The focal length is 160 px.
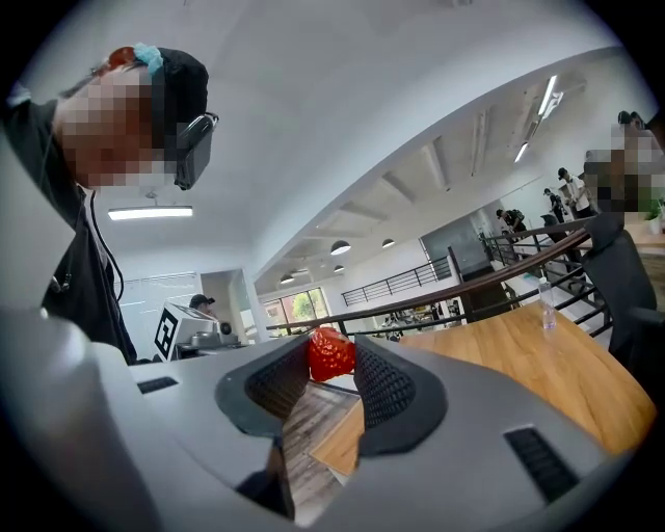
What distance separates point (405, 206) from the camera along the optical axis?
19.142 ft

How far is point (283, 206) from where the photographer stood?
2208 millimetres

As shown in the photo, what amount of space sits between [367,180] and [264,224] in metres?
2.070

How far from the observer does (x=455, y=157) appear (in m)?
3.281

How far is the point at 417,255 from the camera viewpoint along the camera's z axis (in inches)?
245.14

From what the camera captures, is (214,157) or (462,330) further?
(214,157)

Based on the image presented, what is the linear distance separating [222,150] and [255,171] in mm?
695

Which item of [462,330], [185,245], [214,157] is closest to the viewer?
[462,330]

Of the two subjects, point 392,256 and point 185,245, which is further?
point 392,256

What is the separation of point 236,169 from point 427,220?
21.203 ft

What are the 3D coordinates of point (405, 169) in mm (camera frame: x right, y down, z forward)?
(2065, -2633, 3732)

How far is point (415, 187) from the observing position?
4685 mm

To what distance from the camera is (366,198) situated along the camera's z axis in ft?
15.331

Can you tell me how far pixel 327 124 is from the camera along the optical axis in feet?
4.933

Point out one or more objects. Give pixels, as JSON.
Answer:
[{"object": "clear bottle", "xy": [546, 303]}, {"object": "red strawberry", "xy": [329, 354]}]

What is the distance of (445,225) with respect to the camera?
535.9 centimetres

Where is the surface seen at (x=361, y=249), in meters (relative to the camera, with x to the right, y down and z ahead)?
(1.497, -0.750, 7.755)

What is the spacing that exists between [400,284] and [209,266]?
697.6cm
